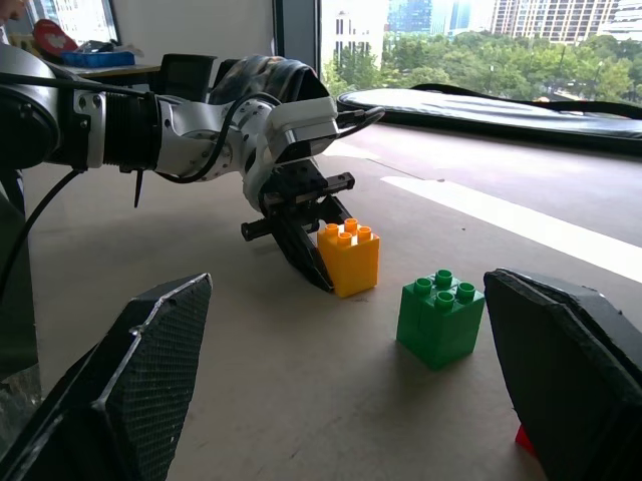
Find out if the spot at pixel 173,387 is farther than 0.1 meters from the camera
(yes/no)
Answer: No.
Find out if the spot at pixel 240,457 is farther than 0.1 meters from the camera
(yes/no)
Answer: Yes.
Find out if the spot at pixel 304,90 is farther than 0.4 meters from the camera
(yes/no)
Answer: Yes.
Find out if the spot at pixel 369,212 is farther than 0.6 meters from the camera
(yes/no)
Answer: No.
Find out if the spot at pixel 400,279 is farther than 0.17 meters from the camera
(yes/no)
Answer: Yes.
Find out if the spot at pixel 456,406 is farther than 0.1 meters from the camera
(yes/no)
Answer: Yes.
